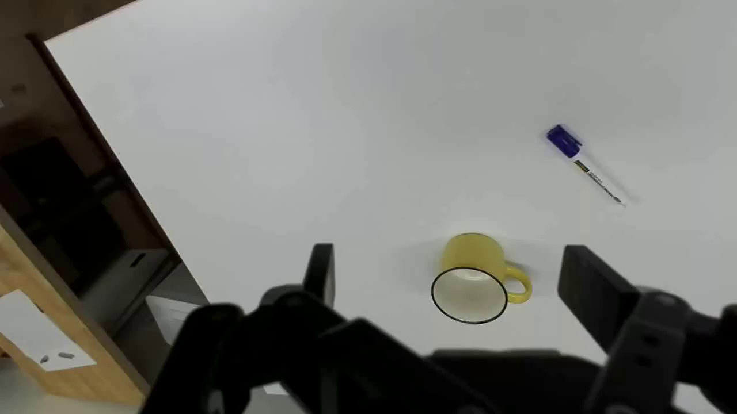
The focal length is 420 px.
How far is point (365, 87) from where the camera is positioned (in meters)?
0.52

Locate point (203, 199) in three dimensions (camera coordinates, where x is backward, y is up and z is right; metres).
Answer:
(-0.699, 0.017, -0.277)

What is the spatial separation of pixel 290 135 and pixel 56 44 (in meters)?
0.37

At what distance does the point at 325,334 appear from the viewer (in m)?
0.10

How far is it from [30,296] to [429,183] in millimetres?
1198

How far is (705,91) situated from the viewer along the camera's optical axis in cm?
42.6

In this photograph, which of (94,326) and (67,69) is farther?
(94,326)

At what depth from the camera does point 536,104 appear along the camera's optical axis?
477 mm

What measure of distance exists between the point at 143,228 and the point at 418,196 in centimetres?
182.2

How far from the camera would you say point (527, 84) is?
1.537ft

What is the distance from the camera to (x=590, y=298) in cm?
13.9

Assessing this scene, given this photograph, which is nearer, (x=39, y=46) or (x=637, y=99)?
(x=637, y=99)

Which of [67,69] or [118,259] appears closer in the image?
[67,69]

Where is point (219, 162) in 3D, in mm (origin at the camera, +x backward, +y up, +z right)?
(-647, 72, -232)

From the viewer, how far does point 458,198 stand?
56.8 centimetres

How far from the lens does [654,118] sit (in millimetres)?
452

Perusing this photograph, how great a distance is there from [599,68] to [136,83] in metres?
0.60

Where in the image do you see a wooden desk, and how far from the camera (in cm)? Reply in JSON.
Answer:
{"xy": [64, 317], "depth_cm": 116.4}
